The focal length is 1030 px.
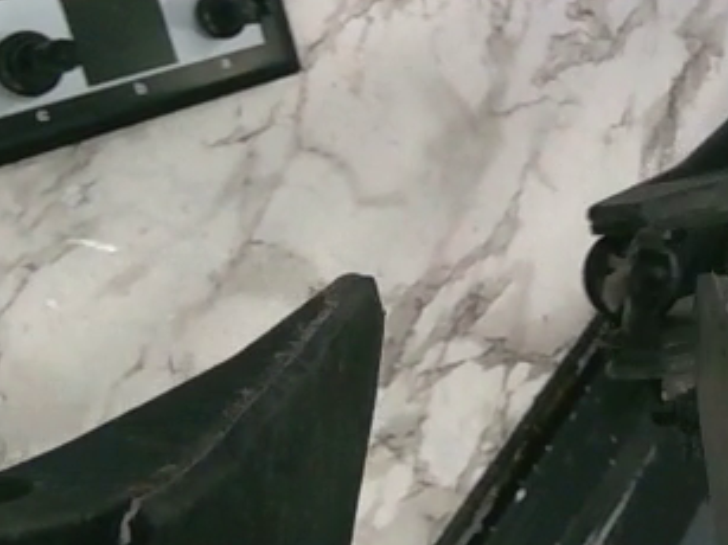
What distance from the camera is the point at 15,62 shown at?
0.318 metres

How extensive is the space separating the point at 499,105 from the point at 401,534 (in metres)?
0.191

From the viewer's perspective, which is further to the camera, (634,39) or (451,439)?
(634,39)

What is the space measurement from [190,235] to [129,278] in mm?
26

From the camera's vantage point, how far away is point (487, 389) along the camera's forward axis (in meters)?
0.472

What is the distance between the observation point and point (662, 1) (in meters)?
0.528

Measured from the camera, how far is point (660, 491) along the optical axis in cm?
55.0

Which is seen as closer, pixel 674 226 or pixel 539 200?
pixel 674 226

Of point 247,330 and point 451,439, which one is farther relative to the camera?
point 451,439

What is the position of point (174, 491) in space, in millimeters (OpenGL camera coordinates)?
(-13, -15, -79)

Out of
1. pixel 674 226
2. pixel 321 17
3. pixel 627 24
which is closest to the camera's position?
pixel 674 226

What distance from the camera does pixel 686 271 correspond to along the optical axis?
6.76 inches

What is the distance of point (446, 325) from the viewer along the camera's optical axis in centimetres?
45.5

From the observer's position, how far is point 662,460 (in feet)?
1.803

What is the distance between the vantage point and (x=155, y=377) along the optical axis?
38.0 centimetres

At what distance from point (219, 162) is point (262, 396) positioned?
291 mm

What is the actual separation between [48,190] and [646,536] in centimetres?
35.8

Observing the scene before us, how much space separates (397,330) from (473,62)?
0.122 meters

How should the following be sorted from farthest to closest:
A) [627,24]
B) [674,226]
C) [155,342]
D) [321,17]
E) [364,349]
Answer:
[627,24] > [321,17] > [155,342] > [674,226] > [364,349]

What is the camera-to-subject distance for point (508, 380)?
0.480 metres

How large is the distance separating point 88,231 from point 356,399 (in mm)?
247

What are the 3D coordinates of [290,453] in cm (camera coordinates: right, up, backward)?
(-0.6, -1.7, -10.4)

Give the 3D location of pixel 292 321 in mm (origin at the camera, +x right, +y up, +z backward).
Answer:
(-8, -6, -129)
